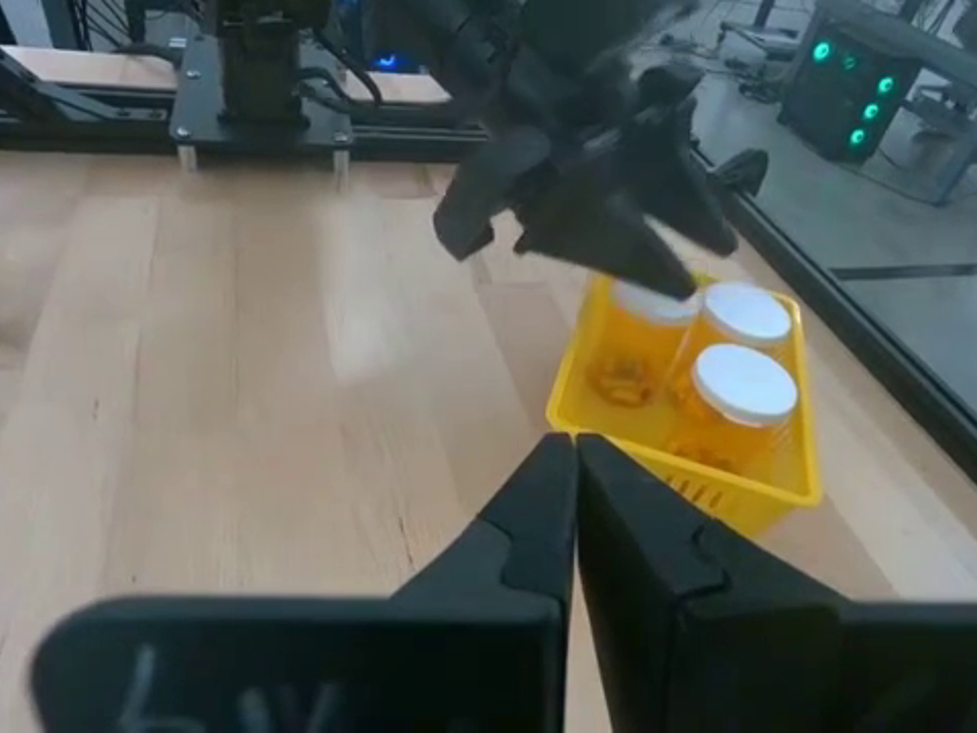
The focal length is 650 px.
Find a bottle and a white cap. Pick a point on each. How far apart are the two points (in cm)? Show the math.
Bottle: at (729, 430), depth: about 28.0 cm
White cap: at (743, 383), depth: about 28.3 cm
Offset across the image: about 2.1 cm
Depth offset = 28.3 - 28.0 = 0.3 cm
Distance = sqrt(offset across the image^2 + depth offset^2) = sqrt(2.1^2 + 0.3^2) = 2.1 cm
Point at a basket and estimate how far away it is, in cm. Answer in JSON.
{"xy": [752, 499], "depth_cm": 25.9}
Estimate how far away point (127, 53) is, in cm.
58.1
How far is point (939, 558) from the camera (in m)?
0.32
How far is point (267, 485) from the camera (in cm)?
28.3
